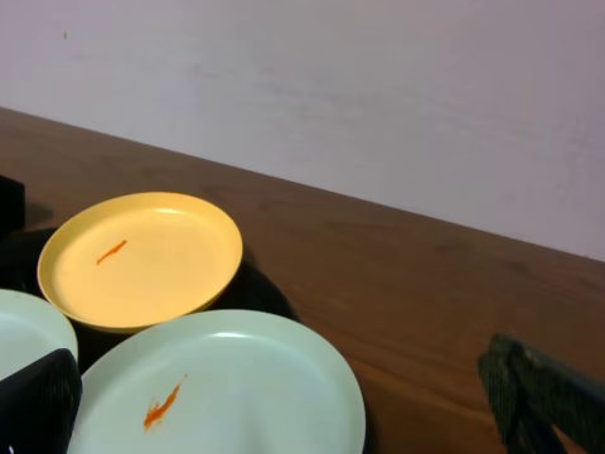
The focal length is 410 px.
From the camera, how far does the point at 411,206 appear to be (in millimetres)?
611

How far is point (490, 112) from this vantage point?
0.53m

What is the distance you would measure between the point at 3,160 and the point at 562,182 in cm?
78.0

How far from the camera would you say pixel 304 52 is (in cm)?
55.2

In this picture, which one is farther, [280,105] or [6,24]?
[6,24]

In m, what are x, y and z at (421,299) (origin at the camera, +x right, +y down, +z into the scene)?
(0.121, 0.075, 0.432)

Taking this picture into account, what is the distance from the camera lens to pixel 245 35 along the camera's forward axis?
1.856 feet

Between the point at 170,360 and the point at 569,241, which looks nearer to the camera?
the point at 170,360

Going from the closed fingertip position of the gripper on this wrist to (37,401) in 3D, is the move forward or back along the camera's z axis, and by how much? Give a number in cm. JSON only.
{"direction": "back", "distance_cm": 1.9}

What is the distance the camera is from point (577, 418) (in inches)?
2.78

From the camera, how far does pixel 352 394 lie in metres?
0.25

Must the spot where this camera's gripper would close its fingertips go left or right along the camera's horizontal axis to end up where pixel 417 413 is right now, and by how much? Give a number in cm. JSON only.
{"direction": "right", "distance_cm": 9.1}

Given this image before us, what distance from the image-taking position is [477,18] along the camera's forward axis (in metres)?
0.48

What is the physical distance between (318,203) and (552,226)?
31.1cm

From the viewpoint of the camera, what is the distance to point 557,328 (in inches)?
16.58

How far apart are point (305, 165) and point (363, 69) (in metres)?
0.16

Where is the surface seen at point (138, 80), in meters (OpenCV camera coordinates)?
(-0.273, -0.244, 0.655)

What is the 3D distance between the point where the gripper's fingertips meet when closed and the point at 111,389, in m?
0.22

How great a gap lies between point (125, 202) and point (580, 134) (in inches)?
20.88

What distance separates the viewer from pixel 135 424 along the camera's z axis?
24.7cm

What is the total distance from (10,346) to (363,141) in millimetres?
474

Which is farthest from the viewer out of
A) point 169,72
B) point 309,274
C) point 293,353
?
point 169,72

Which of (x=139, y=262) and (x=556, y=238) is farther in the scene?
(x=556, y=238)

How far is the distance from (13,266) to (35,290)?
4.6cm

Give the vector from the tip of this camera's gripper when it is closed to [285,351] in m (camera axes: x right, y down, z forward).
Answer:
(-0.005, 0.057, 0.206)

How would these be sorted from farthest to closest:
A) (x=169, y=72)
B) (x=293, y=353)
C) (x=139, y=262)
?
1. (x=169, y=72)
2. (x=139, y=262)
3. (x=293, y=353)

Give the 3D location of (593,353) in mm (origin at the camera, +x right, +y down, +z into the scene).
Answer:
(266, 117, 396)
